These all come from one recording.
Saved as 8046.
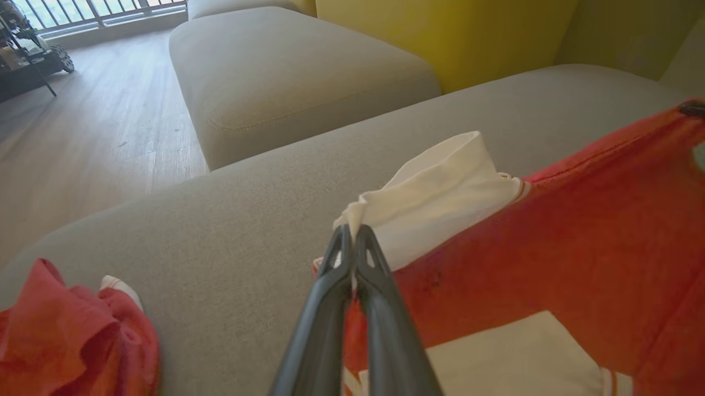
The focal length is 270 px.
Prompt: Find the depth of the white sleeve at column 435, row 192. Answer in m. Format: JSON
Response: {"estimate_m": 0.137}

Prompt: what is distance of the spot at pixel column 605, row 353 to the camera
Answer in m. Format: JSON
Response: {"estimate_m": 0.160}

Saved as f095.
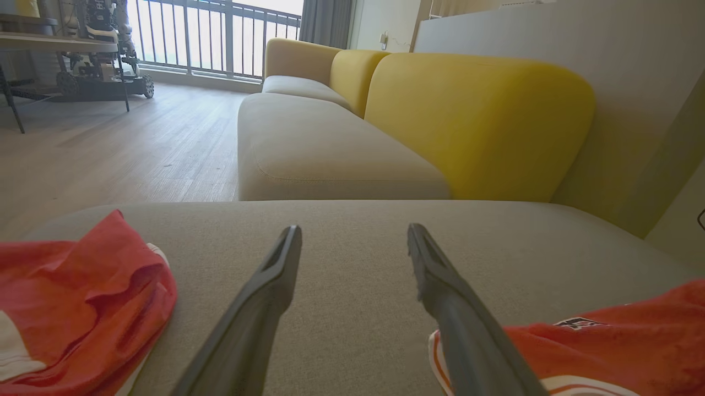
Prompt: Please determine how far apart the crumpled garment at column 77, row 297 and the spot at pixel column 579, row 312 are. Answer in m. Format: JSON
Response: {"estimate_m": 0.482}

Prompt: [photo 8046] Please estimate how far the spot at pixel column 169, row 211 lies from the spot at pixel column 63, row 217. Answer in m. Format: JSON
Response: {"estimate_m": 0.833}

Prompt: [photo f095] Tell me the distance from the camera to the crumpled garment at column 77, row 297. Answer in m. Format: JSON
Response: {"estimate_m": 0.207}

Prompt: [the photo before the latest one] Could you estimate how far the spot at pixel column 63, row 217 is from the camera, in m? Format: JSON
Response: {"estimate_m": 0.778}

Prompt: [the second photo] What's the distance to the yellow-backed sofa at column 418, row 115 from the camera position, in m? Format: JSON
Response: {"estimate_m": 0.987}

